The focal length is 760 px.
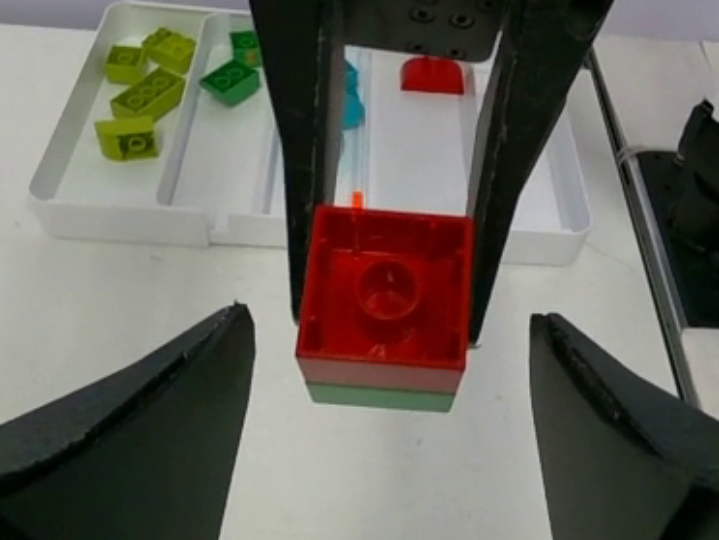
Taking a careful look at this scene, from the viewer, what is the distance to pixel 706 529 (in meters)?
0.062

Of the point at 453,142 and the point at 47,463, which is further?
the point at 453,142

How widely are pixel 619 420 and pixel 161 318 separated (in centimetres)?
50.6

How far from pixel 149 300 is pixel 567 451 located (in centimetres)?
49.7

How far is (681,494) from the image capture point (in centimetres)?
6.8

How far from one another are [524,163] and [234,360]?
0.069 metres

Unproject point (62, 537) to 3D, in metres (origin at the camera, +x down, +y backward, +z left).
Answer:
(0.025, -0.075, 0.028)

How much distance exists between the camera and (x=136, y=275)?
23.23 inches

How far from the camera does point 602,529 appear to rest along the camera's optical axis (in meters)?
0.096

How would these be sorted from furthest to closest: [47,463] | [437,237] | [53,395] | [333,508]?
[53,395] > [333,508] > [437,237] > [47,463]

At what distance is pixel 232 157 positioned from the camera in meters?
0.669

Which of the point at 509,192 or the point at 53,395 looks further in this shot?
the point at 53,395

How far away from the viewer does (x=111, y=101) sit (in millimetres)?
673

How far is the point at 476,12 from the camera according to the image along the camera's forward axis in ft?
0.593

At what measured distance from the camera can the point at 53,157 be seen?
2.075ft

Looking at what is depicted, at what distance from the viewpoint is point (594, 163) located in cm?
70.2

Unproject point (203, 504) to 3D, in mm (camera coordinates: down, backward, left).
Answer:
(37, -123, 24)

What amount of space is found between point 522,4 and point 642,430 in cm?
8.7

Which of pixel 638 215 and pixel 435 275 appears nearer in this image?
pixel 435 275

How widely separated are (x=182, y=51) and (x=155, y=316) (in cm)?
29.1

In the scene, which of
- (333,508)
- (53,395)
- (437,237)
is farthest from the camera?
(53,395)

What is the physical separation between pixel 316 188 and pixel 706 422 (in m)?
0.093

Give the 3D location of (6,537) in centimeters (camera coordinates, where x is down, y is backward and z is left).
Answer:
(2.2, -6.5, 2.9)
